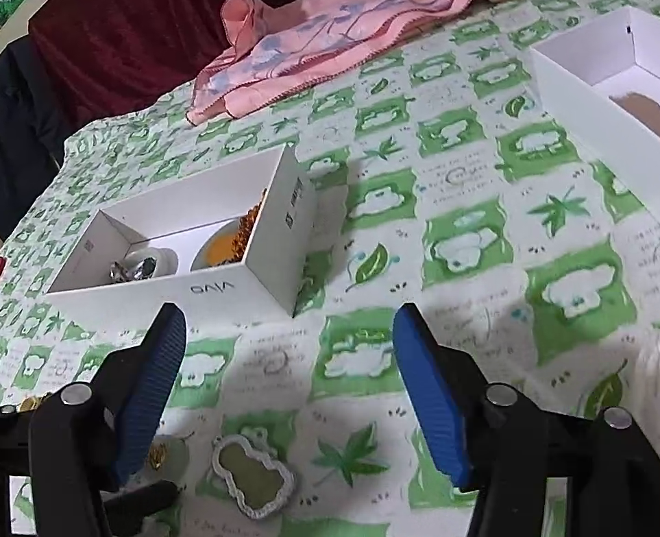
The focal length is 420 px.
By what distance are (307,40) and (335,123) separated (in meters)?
0.206

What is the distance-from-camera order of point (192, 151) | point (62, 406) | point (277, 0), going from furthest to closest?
1. point (277, 0)
2. point (192, 151)
3. point (62, 406)

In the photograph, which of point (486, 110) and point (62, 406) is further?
point (486, 110)

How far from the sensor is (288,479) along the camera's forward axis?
15.1 cm

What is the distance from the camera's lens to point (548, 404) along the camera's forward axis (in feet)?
0.427

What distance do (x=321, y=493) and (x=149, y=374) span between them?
92 millimetres

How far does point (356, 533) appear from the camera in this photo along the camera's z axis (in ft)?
0.424

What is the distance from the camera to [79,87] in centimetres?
65.4

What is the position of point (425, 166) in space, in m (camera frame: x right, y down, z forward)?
(0.057, -0.059, 0.241)

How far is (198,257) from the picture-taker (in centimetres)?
26.7

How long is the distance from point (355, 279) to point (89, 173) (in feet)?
1.766

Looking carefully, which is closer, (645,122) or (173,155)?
(645,122)

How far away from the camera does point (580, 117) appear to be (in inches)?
7.21

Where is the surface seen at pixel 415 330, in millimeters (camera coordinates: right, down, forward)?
(22, 17, 108)

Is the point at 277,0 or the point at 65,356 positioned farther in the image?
the point at 277,0

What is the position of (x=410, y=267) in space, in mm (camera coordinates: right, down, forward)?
(39, 0, 200)

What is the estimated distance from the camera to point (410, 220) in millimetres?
220

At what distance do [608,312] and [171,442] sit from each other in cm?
20.3

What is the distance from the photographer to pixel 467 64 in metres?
0.298

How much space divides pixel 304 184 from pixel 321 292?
0.075m

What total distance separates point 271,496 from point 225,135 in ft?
1.165

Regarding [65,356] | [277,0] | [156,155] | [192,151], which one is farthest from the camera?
[277,0]

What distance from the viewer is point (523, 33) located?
292mm
